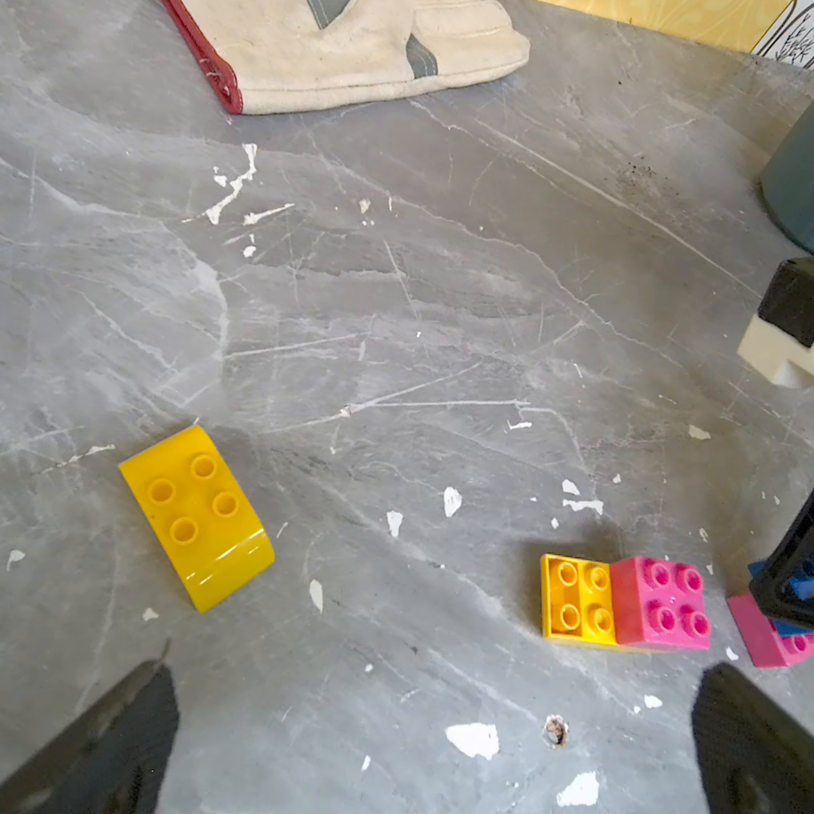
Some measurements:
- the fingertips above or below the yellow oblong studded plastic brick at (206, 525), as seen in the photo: Below.
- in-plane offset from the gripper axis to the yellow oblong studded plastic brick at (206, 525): Left 8.1 centimetres; down 4.3 centimetres.
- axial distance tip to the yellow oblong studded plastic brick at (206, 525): 9.2 centimetres.
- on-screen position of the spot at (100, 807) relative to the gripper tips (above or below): Below.
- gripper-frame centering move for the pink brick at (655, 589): Right 9.3 centimetres; down 7.9 centimetres.
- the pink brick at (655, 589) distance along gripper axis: 9.8 centimetres.
